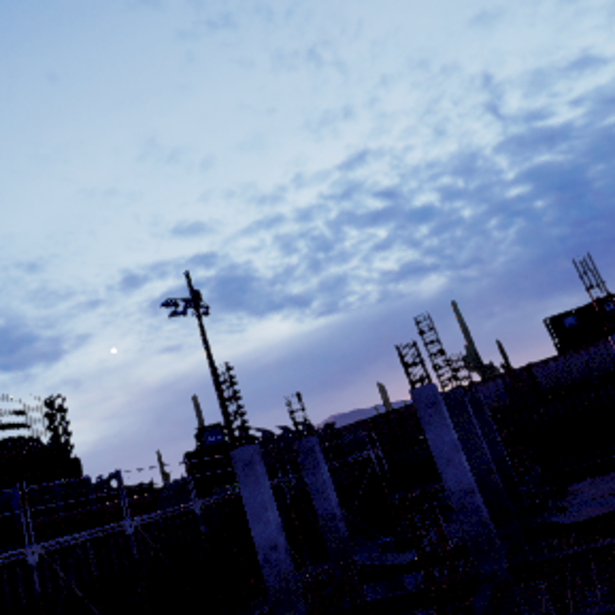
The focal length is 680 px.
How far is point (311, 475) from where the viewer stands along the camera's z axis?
2292 cm

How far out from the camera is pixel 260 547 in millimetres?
17964

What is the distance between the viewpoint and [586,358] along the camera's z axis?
151ft

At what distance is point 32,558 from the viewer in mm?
15740

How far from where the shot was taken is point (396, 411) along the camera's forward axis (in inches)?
1953

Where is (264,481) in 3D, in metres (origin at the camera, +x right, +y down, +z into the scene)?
(-1.20, 4.42, 18.45)

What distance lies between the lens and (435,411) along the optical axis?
668 inches

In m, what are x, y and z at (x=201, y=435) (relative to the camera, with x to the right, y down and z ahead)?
(-6.76, 7.67, 43.05)

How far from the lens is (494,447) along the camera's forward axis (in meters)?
26.1

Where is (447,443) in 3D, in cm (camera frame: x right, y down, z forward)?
(315, 303, 1681)

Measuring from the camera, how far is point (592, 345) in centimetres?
4613

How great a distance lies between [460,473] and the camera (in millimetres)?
16654
